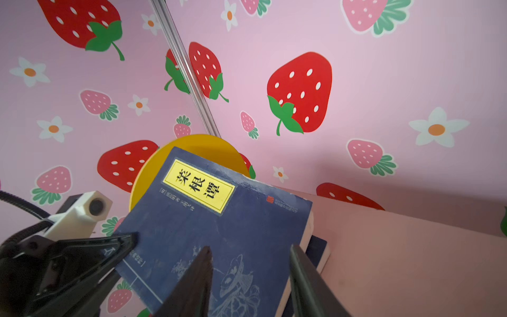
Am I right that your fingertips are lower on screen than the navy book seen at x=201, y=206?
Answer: yes
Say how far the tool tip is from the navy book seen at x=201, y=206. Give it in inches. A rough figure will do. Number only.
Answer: 4
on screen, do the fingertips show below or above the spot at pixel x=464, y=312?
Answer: above
